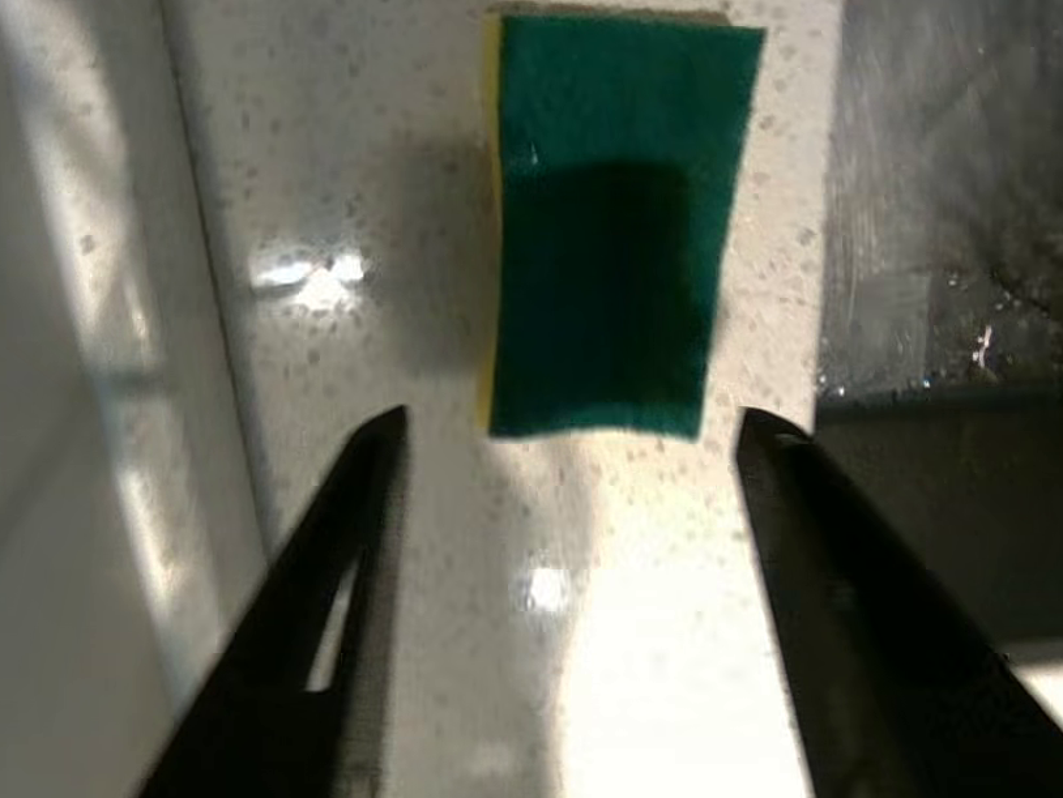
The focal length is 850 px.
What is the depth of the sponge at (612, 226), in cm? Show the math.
Real size ≈ 5.0 cm
Opposite edges: (499, 225), (726, 228)
Size in pixels = sqrt((726 - 499)^2 + (228 - 225)^2) = 227 px
Depth = focal length * real size / size in pixels = 850 * 5.0 / 227 = 18.7 cm
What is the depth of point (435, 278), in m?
0.214
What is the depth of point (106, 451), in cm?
17.2
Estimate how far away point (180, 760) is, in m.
0.078
